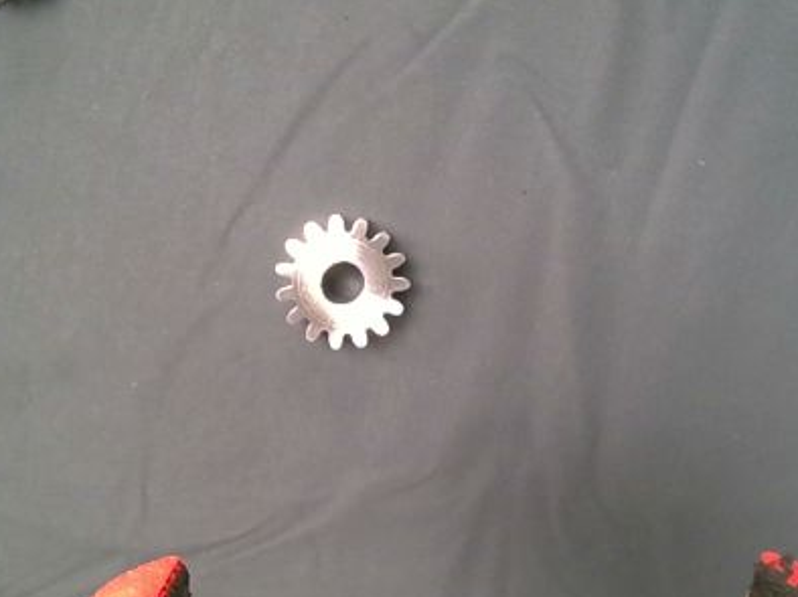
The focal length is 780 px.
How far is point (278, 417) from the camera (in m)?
0.33
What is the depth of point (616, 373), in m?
0.33
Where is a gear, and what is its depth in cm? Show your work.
Pixel: (331, 249)
Edge pixels: (291, 260), (404, 307)
Size in the image = √((404 − 291)² + (307 − 260)²) = 122 px
Real size ≈ 4.6 cm
Distance = focal length × real size / size in the image = 780 × 4.6 / 122 = 29.4 cm
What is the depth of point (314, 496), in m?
0.34
